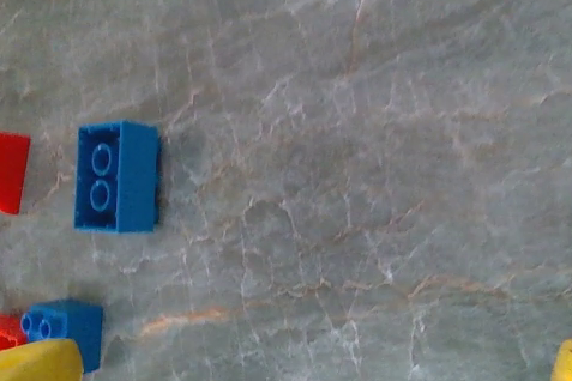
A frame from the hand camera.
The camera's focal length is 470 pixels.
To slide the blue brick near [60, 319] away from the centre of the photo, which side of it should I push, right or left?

right

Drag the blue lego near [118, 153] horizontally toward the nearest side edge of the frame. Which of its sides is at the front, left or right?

left

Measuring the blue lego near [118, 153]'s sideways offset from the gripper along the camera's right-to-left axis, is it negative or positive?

positive

